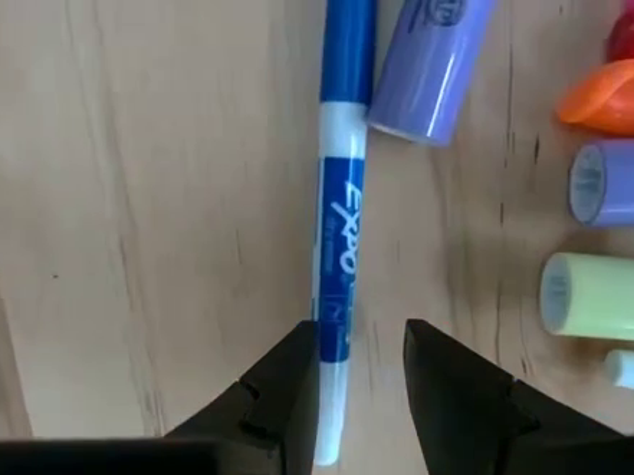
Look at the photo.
> What planar move lines the claw up with the blue marker at x=347, y=78, no forward motion?
left: 5 mm; up: 57 mm
> I need the approach-axis distance from the fingertips to the blue marker at x=347, y=78.
15 mm
